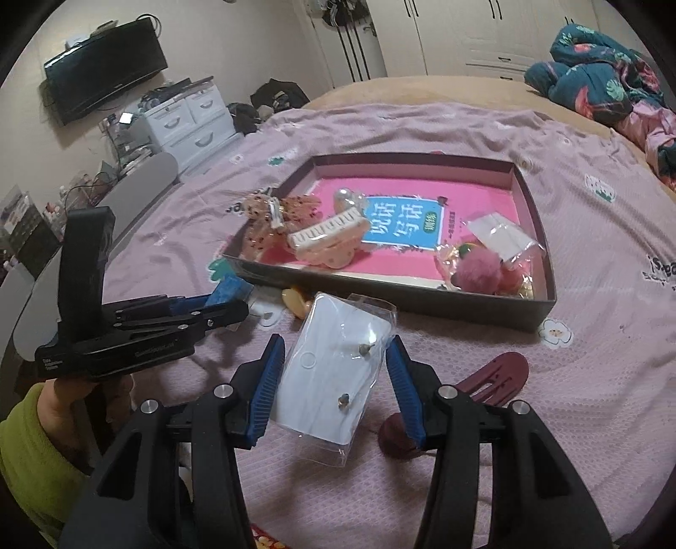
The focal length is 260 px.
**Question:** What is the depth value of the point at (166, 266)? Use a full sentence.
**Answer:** In this image, the depth of the point at (166, 266) is roughly 336 millimetres.

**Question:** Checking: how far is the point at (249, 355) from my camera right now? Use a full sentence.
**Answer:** The distance from the camera to the point at (249, 355) is 207 millimetres.

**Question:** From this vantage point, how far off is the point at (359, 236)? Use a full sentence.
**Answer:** The image puts the point at (359, 236) at a depth of 247 millimetres.

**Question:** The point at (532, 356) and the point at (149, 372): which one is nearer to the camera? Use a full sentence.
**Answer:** Of the point at (532, 356) and the point at (149, 372), the lower depth value goes to the point at (532, 356).

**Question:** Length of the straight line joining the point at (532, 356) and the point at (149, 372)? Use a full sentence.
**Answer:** The point at (149, 372) lies at a distance from the point at (532, 356) of about 353 millimetres.

